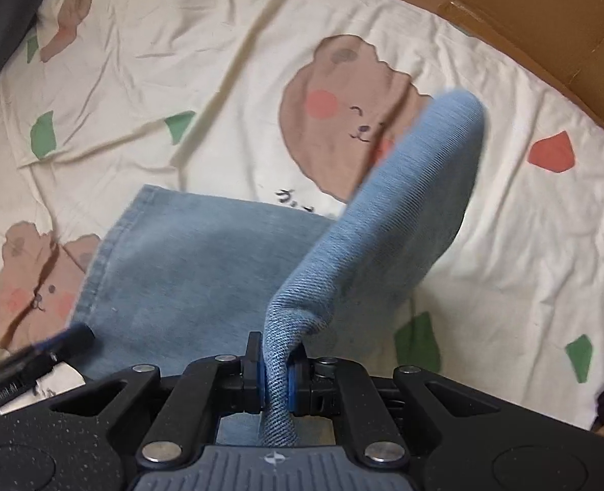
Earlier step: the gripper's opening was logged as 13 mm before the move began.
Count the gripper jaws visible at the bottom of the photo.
There are two gripper jaws.
How far into the scene is the cream bear-print sheet at <230, 74>, counting from the camera?
The camera is separated from the cream bear-print sheet at <230, 74> by 44.0 cm.
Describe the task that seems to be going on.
The gripper seems to be lifting or folding a piece of blue denim fabric.
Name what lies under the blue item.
A cream sheet printed with brown bears lies under it.
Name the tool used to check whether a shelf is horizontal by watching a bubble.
A spirit level
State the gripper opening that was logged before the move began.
The logged gripper opening was 13 mm.
